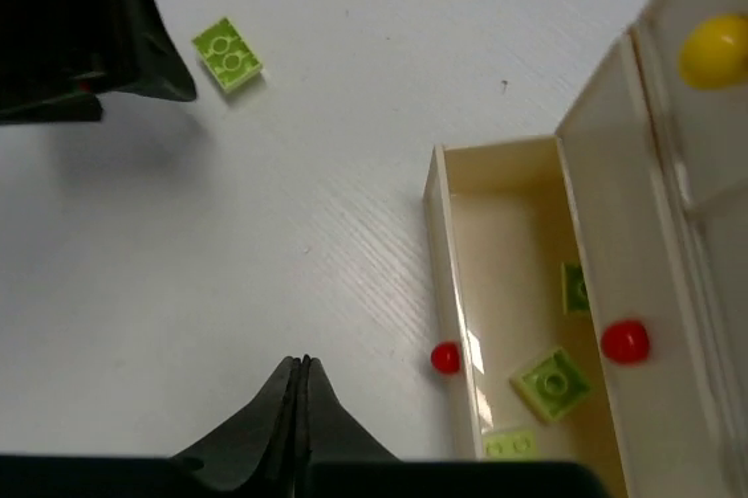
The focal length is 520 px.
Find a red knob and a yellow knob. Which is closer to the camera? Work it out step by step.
Red knob: pixel (625, 343), depth ≈ 20.9 cm
Yellow knob: pixel (714, 53), depth ≈ 14.2 cm
Depths: 14.2 < 20.9
Answer: yellow knob
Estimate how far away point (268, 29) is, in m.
0.38
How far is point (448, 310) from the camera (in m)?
0.30
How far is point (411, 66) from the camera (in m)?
0.36
